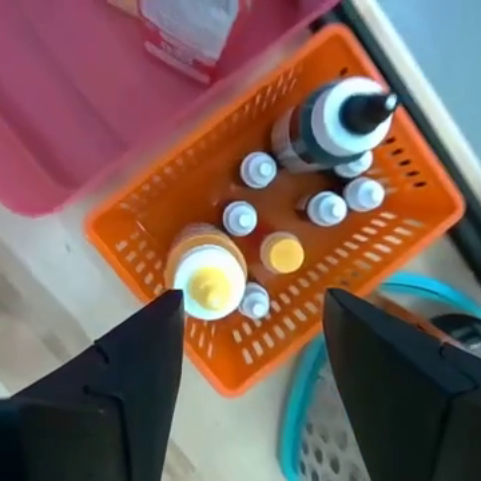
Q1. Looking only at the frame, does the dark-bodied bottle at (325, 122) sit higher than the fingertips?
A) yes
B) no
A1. A

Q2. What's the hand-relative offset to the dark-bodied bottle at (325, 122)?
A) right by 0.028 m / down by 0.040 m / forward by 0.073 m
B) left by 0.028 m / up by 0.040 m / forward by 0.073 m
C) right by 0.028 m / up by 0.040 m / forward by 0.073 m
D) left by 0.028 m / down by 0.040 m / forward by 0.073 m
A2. C

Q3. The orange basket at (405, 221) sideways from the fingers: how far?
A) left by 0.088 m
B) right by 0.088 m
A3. B

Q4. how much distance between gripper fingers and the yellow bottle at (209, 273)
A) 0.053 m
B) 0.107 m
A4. A

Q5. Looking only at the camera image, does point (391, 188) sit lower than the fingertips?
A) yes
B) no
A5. B

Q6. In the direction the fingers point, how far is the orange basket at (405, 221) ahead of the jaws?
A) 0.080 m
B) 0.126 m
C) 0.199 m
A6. B

